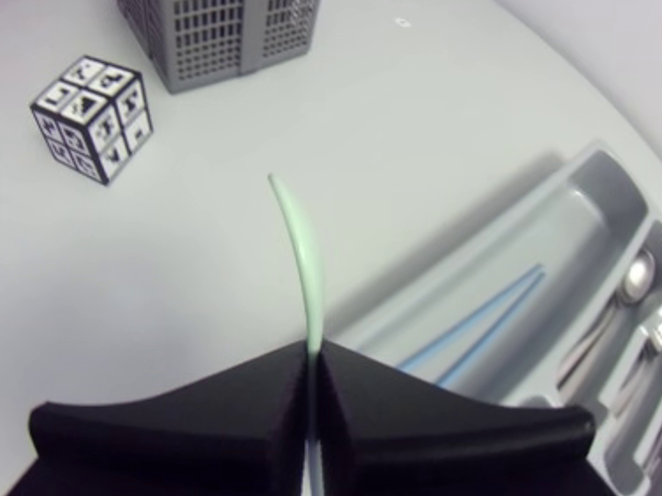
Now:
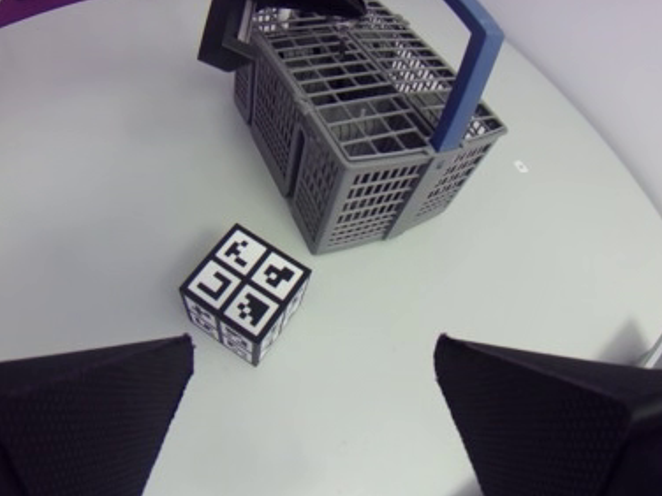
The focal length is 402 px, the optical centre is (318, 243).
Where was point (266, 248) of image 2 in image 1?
[104, 65]
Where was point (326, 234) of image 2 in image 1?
[173, 64]
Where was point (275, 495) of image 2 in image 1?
[116, 308]
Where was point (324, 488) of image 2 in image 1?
[168, 298]
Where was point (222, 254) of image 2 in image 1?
[68, 75]
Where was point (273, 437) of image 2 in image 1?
[117, 247]
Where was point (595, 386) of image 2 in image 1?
on the gripper
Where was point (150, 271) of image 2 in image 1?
[28, 131]
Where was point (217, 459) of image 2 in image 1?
[63, 276]
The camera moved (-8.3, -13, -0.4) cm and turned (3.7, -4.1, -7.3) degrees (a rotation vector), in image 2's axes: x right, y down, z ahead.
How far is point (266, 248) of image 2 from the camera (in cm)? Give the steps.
Match in image 1: (104, 65)
Lens distortion: too large to triangulate
Depth ≈ 25.6 cm
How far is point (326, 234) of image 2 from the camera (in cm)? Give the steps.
Match in image 1: (173, 64)
Lens distortion: too large to triangulate
Depth ≈ 29.7 cm
